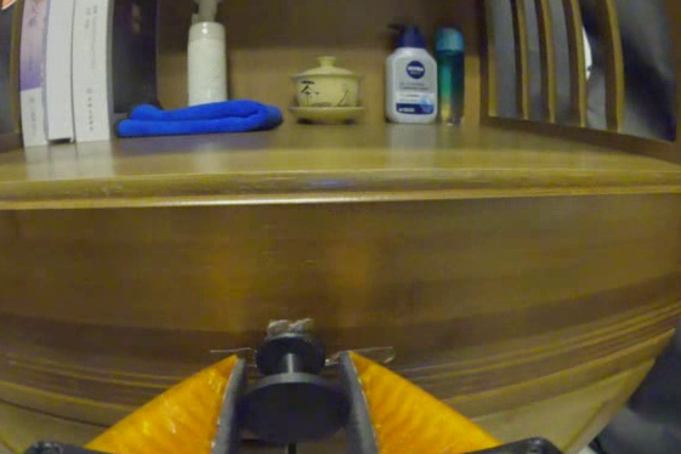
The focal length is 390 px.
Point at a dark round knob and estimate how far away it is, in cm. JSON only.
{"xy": [290, 390], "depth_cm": 10.7}
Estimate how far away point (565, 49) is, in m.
0.296
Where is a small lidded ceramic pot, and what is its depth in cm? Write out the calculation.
Pixel: (325, 89)
Edges: (294, 89), (359, 89)
Apparent size = 359 - 294 = 65 px
Actual size: about 7.1 cm
Depth = focal length * actual size / apparent size = 390 * 7.1 / 65 = 42.6 cm
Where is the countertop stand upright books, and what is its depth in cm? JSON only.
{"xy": [81, 37], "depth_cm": 28.5}
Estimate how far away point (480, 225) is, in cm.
13.2
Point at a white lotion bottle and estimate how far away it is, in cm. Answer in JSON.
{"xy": [410, 77], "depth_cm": 43.3}
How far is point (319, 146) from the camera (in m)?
0.211
